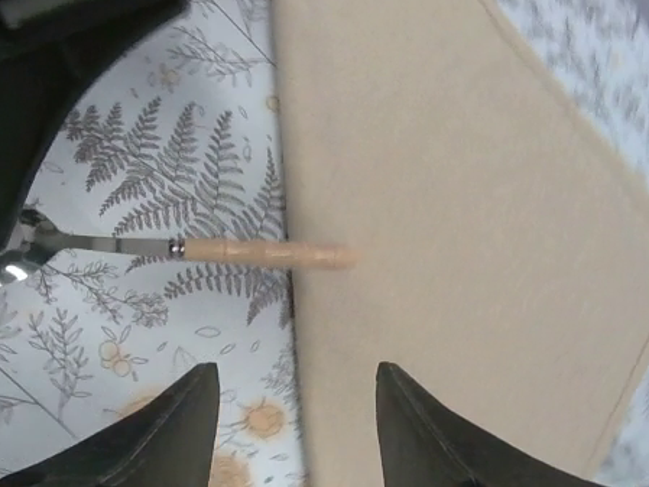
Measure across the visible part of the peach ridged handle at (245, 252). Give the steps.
Physical size ~ 9.7 cm
Edges: (184, 250), (356, 258)
Apparent size = sqrt((356 - 184)**2 + (258 - 250)**2) = 172 px
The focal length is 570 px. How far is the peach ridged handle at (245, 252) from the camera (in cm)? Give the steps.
Distance from the camera = focal length * physical size / apparent size = 570 * 9.7 / 172 = 32.1 cm
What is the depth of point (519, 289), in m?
0.369
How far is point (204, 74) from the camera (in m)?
0.302
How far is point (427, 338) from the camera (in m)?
0.341
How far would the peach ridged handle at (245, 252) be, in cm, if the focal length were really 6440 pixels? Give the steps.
Distance from the camera = focal length * physical size / apparent size = 6440 * 9.7 / 172 = 363.2 cm
